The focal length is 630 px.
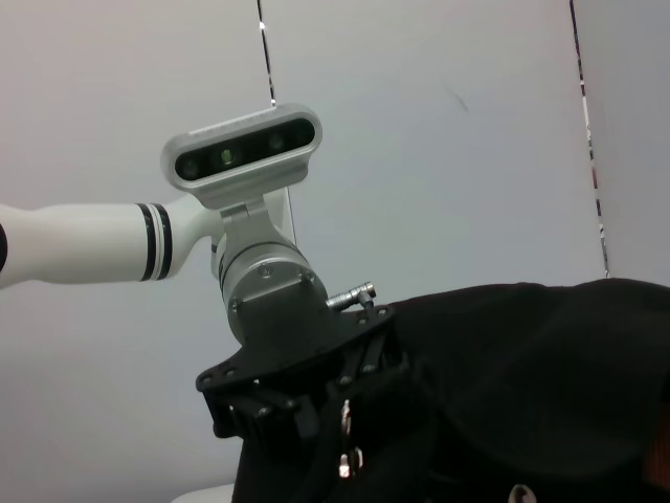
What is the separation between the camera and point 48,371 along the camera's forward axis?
0.765 m

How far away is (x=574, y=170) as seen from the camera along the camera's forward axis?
2.716 ft

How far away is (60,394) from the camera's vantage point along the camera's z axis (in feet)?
2.520

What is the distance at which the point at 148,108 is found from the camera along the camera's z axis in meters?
0.762

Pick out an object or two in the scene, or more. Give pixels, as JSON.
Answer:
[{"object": "zipper", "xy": [344, 462]}]

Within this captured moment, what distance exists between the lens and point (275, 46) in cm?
77.8

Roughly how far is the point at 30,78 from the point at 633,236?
0.739 metres

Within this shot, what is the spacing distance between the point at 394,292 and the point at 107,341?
1.170 ft

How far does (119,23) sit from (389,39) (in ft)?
1.063

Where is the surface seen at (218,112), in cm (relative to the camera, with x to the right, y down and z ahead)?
(-15.0, -17.0, 77.2)

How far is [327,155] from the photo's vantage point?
79.0 cm

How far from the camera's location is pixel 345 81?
2.590 feet

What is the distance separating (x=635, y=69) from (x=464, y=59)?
0.655 ft

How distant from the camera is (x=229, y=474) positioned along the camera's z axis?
2.620 ft

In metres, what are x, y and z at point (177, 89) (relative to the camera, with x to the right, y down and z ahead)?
(-0.198, -0.196, 0.765)
